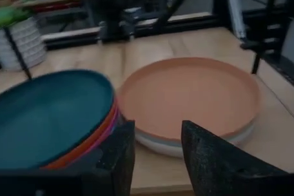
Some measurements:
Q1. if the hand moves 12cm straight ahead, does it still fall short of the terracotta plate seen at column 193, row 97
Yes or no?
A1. yes

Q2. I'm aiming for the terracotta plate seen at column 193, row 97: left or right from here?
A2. right

